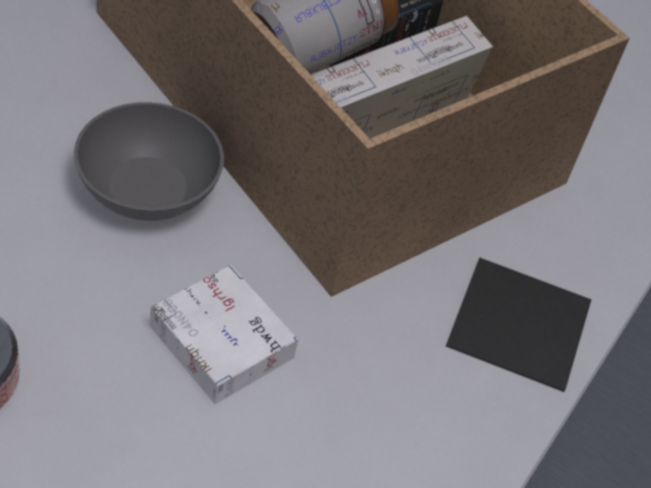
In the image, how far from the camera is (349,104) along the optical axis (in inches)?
39.58

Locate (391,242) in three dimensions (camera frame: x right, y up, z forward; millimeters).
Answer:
(52, 1, 985)

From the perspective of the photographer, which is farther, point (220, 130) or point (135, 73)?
point (135, 73)

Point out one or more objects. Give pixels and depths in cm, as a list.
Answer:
- tile (520, 324): 99.5 cm
- box (223, 333): 92.0 cm
- bowl (148, 160): 104.9 cm

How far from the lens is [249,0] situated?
47.34 inches

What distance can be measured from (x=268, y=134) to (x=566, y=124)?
0.809 feet

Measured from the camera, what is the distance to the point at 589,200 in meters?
1.100

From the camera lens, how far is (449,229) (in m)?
1.032

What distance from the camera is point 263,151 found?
99.0 centimetres

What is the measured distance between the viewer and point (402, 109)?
3.521 ft

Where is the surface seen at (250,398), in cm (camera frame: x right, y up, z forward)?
(-5.5, -11.4, 91.8)

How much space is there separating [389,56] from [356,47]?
1.71 inches

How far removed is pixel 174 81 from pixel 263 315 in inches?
10.03

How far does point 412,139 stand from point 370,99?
14.1 centimetres

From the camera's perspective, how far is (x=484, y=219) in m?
1.060

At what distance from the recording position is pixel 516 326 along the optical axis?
39.11 inches

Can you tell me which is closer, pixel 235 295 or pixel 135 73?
pixel 235 295
